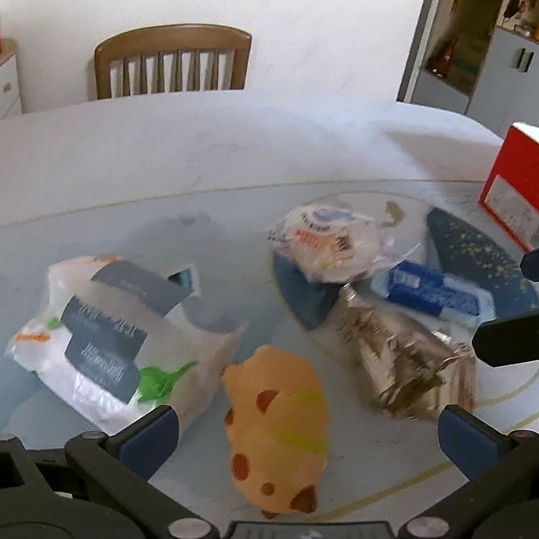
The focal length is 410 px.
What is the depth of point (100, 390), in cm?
18.3
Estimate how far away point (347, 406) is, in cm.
23.4
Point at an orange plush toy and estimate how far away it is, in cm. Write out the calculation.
Position in the image: (278, 428)
Edges: (226, 435), (328, 424)
Size in the image = √((328 − 226)² + (435 − 424)²) = 103 px
True size ≈ 4.6 cm
Depth = focal length × true size / size in the image = 410 × 4.6 / 103 = 18.3 cm
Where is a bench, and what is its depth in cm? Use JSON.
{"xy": [205, 146], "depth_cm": 42.3}
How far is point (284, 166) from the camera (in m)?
0.41
